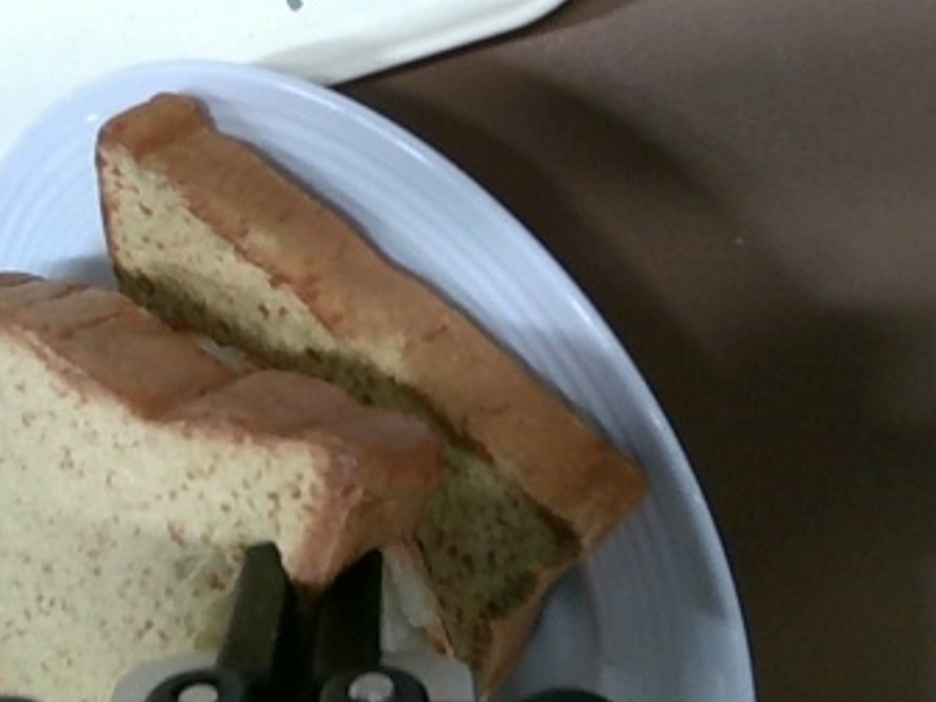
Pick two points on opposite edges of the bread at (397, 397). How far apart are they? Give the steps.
Physical size ≈ 11.1 cm
Opposite edges: (135, 109), (558, 575)
Size in the image = √((558 − 135)² + (575 − 109)²) = 629 px
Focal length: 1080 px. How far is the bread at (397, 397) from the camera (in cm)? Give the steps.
Distance = focal length × physical size ÷ size in the image = 1080 × 11.1 ÷ 629 = 19.1 cm
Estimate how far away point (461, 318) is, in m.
0.18
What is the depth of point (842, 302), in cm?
18.0
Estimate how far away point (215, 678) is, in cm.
11.9
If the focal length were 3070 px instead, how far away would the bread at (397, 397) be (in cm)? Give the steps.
Distance = focal length × physical size ÷ size in the image = 3070 × 11.1 ÷ 629 = 54.2 cm
